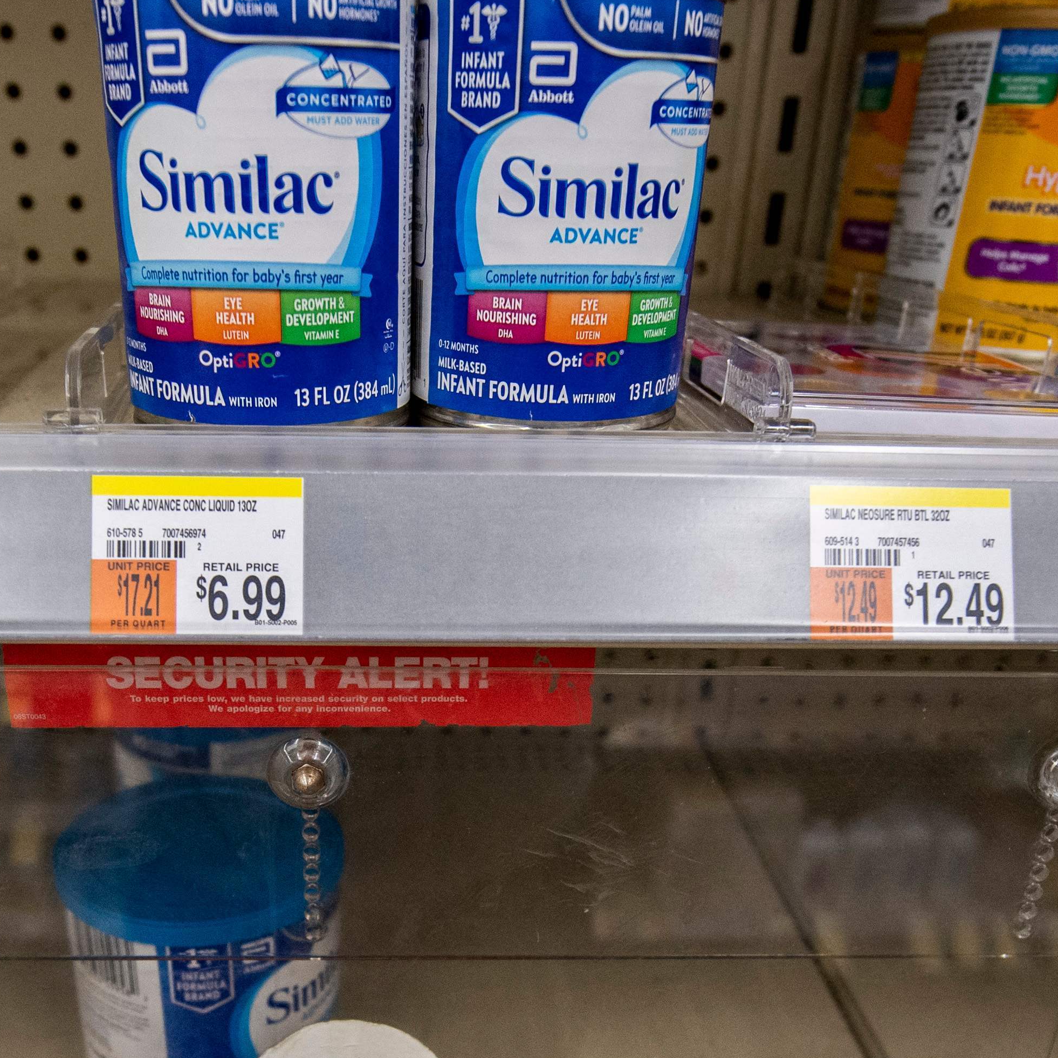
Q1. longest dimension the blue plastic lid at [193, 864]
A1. ~9.6 cm.

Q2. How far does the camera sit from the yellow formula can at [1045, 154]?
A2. ~44.2 cm.

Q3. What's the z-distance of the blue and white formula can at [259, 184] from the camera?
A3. ~34.1 cm.

